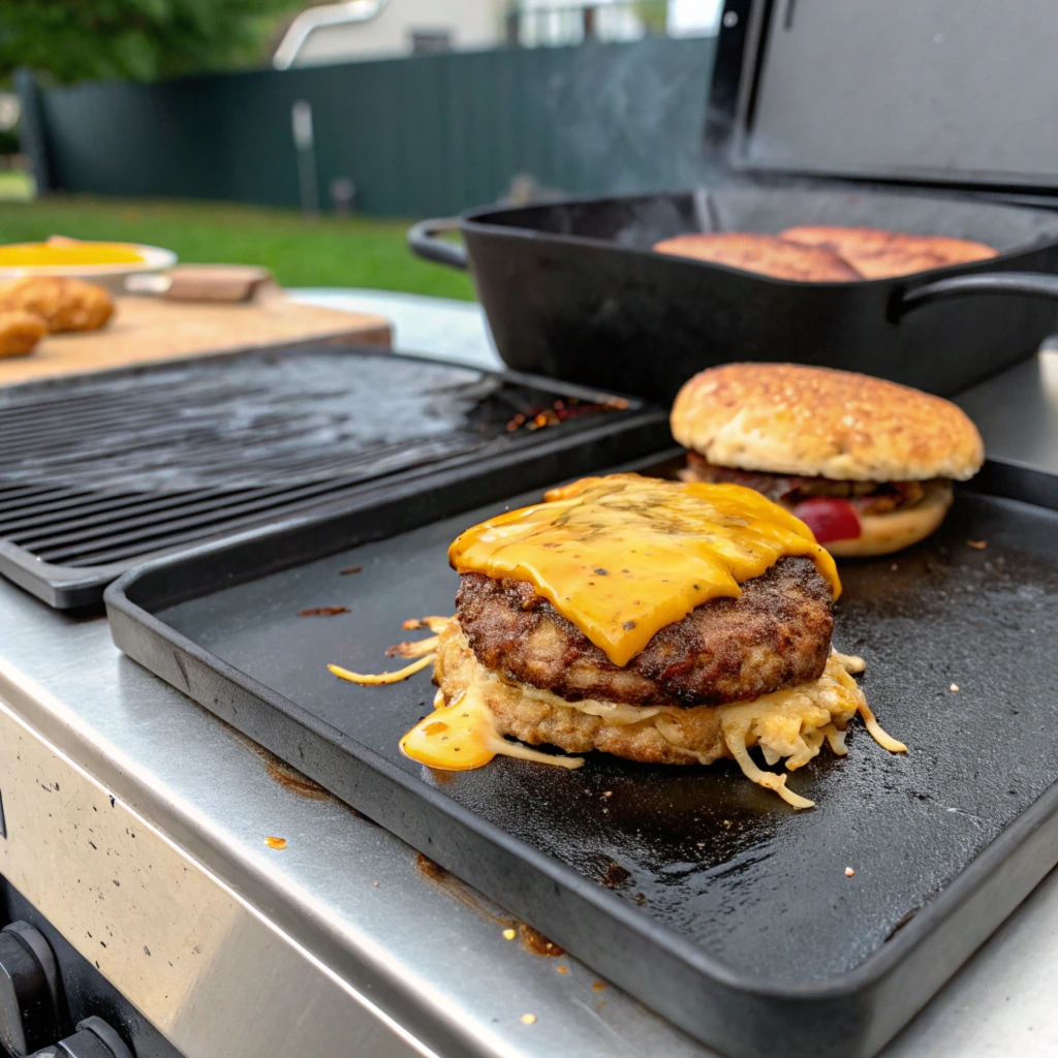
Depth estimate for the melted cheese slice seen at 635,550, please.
About 447 mm.
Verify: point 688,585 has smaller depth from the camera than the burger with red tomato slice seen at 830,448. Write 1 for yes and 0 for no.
1
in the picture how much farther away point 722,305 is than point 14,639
151 mm behind.
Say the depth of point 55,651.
That's 497 mm.
